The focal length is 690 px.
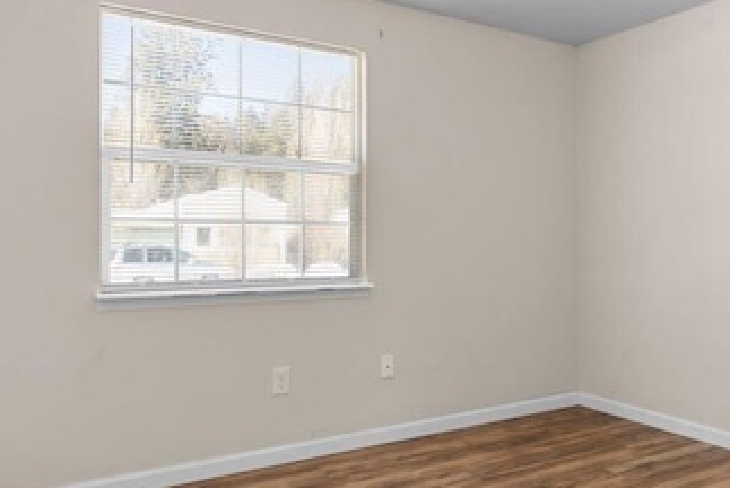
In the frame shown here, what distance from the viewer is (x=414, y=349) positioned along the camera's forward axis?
371cm

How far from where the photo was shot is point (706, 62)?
133 inches

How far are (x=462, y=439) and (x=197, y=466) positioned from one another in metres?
1.32

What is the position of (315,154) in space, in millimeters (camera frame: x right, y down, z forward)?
(-226, -446, 3531)

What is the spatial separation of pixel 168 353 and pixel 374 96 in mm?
1600

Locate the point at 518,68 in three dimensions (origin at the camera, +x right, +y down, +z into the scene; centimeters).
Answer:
(94, -105, 405)

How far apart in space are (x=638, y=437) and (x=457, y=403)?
1006 mm

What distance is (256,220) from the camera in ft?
11.1

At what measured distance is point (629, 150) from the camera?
12.6ft

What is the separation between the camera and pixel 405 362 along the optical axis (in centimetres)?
368

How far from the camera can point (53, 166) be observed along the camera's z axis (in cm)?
295

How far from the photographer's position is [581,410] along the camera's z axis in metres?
4.10

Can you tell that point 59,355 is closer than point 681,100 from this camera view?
Yes

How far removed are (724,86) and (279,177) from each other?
2.29 m

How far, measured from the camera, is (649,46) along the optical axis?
3.71 meters

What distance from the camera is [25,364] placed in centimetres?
291

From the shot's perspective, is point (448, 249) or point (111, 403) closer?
point (111, 403)

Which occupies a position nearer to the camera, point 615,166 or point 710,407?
point 710,407

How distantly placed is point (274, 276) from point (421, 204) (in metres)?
0.88

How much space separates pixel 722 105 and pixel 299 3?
217 centimetres

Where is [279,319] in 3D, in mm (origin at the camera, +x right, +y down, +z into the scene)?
(-385, 361, 3369)
